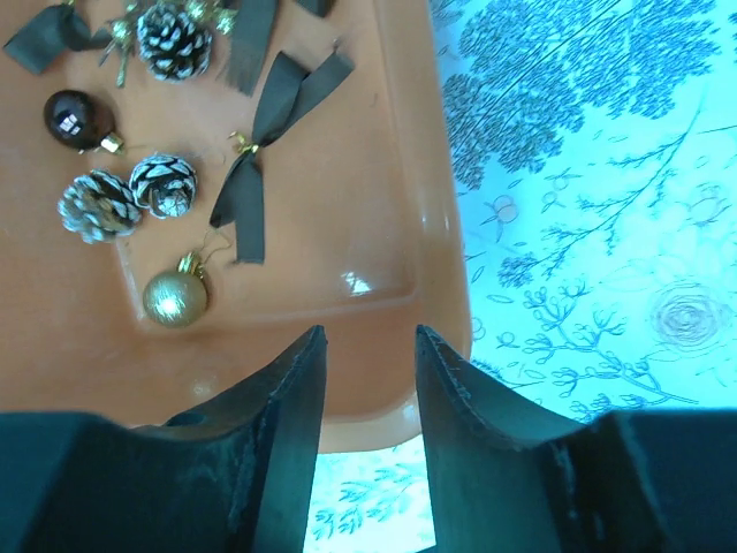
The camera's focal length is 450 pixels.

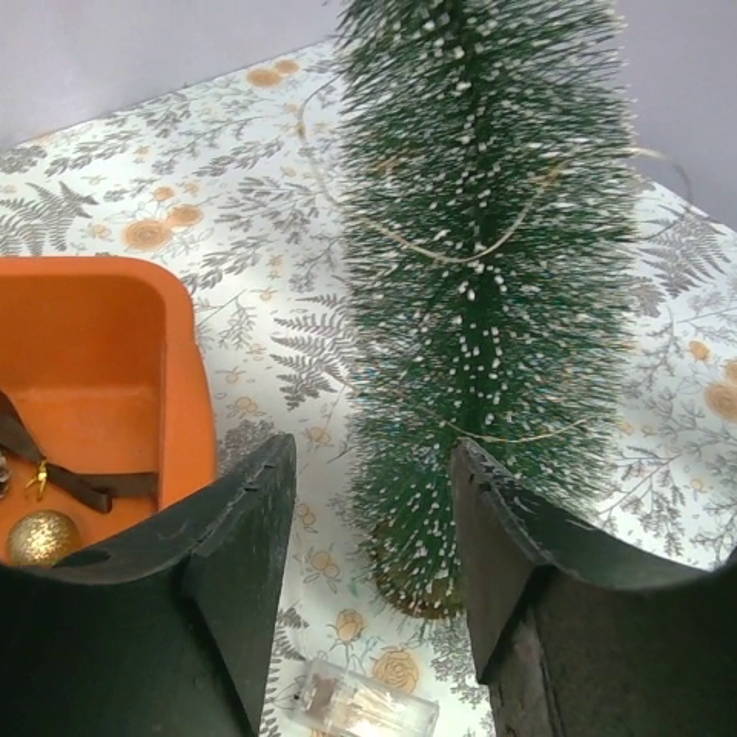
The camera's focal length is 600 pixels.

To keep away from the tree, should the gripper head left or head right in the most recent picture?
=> left
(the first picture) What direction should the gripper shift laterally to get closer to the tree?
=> right
